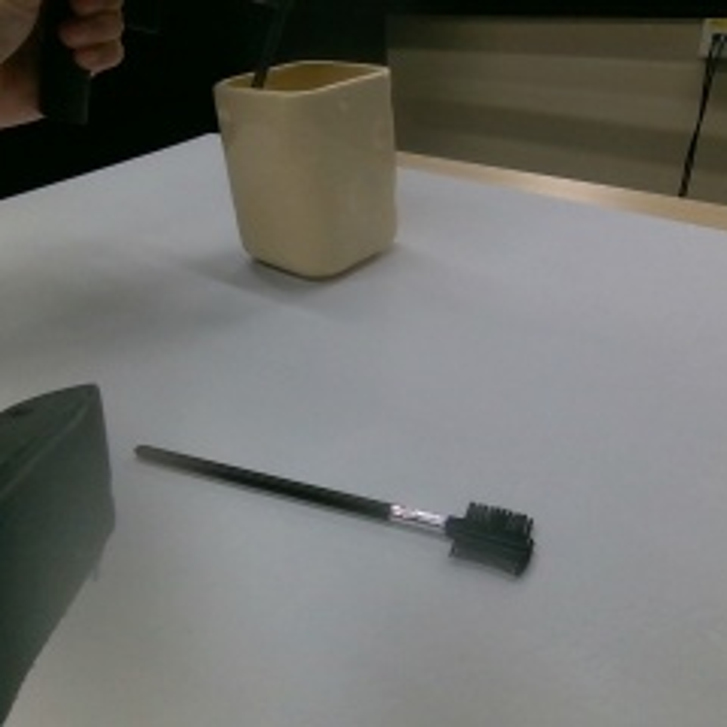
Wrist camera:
est. distance the thin black brush at pixel x=489, y=534 to the cream square cup at pixel x=310, y=131 (mm) ... 230
the cream square cup at pixel x=310, y=131 depth (from camera) (mm) ... 345
the thin black brush at pixel x=489, y=534 distance to camera (mm) ... 219
grip width for the cream square cup at pixel x=310, y=131 (mm) ... 96
